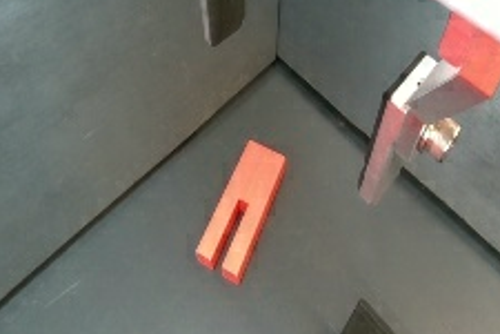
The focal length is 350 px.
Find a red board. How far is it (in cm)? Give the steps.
Position in the image: (254, 183)
Endpoints: (221, 201), (263, 221)
Span in pixels = √((263 - 221)² + (221 - 201)²) = 47 px
Real span ≈ 4.1 cm
Depth = focal length × real span / span in pixels = 350 × 4.1 / 47 = 30.5 cm
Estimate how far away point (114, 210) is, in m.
0.327
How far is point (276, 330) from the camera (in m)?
0.277
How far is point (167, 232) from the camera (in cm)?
31.6
